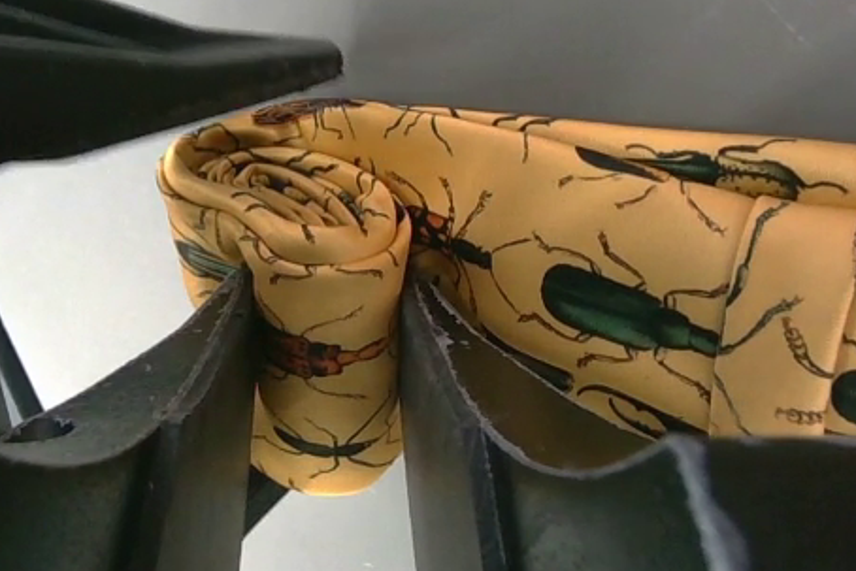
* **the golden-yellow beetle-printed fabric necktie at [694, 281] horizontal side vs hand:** right
